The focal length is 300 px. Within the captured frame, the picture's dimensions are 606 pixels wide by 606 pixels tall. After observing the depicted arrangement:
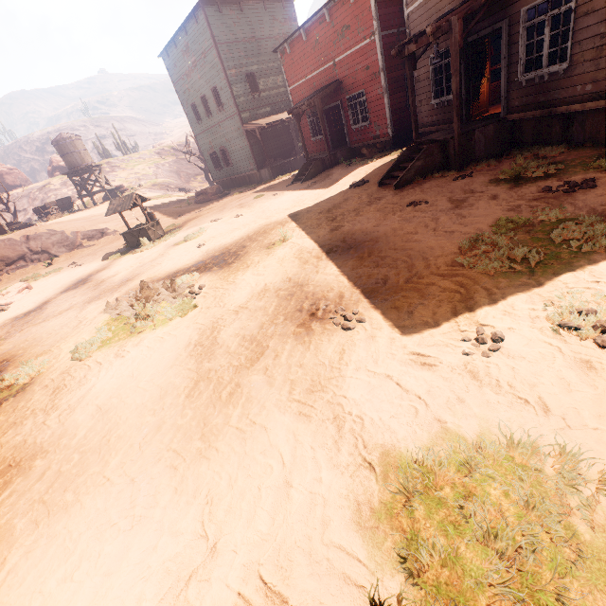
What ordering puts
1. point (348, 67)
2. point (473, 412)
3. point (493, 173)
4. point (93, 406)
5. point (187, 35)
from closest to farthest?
point (473, 412)
point (93, 406)
point (493, 173)
point (348, 67)
point (187, 35)

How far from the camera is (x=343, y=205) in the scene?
984cm

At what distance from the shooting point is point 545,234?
4.69 metres

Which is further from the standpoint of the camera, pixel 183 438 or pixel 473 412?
pixel 183 438

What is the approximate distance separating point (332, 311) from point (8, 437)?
5008 millimetres

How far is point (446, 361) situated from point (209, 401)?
2759mm

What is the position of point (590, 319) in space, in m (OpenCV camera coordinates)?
(2.82, 0.16, 2.97)

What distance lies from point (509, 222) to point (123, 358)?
7.23 m

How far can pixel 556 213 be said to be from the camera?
16.6 ft

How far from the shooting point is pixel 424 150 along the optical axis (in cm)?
928

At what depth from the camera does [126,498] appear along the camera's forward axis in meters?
2.89

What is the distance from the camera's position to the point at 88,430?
3939 mm

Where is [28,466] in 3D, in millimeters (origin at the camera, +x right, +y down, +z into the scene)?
(-3322, 1979, 3672)

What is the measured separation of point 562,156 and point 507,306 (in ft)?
21.1

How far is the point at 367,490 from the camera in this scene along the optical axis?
90.9 inches

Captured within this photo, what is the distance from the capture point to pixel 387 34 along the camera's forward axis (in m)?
13.3

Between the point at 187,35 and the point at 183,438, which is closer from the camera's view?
the point at 183,438

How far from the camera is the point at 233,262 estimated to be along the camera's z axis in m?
8.10

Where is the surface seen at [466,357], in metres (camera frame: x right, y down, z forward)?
(1.67, 0.56, 3.09)

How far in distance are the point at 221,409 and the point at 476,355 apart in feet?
9.37

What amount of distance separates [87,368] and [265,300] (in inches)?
134

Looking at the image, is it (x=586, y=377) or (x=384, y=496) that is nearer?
(x=384, y=496)

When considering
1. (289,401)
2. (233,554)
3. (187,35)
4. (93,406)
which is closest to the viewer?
(233,554)
